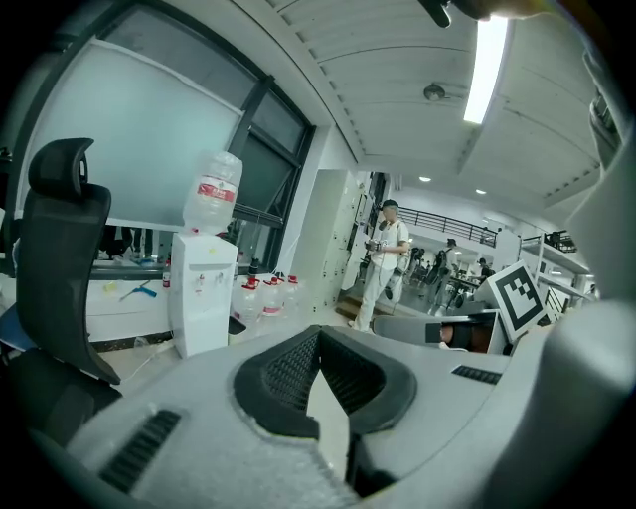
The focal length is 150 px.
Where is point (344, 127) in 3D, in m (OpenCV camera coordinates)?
(0.423, -1.897, 1.905)

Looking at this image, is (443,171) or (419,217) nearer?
(443,171)

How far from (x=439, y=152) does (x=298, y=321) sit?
326.8cm

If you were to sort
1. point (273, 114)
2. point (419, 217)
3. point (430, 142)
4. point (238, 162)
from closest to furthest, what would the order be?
1. point (238, 162)
2. point (273, 114)
3. point (430, 142)
4. point (419, 217)

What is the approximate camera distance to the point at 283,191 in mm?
1930

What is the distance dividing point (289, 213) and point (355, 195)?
90.7cm

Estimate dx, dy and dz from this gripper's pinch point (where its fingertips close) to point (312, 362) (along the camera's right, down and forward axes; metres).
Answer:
(-0.011, 0.024, -0.020)

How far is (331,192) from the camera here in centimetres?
166.5

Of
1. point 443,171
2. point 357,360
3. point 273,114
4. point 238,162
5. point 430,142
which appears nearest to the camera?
point 357,360

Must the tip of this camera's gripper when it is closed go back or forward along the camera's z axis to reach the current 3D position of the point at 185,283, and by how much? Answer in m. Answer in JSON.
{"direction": "forward", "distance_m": 0.468}

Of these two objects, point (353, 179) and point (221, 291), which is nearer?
point (221, 291)

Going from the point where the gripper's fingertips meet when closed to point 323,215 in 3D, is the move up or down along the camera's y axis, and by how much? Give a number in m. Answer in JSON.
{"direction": "up", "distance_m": 0.464}

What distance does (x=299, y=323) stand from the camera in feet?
5.599

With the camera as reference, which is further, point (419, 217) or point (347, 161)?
point (419, 217)

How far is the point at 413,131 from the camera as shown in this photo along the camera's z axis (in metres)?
1.599

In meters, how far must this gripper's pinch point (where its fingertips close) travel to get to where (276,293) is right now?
1.407

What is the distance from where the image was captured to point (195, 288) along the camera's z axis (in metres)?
0.644

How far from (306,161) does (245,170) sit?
0.868 m

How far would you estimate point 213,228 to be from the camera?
70.9cm

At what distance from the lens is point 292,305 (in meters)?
1.599

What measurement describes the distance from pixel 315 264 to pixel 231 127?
1.658 m

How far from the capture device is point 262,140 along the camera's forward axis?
4.323 feet

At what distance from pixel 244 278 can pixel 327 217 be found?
1143 mm

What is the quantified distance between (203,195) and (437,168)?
10.728 ft

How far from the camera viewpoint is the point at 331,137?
6.001 feet

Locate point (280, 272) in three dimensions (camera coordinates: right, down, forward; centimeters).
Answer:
(-47.1, 28.8, 191.1)

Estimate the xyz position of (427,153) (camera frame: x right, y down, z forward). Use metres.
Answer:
(1.854, -1.630, 1.903)
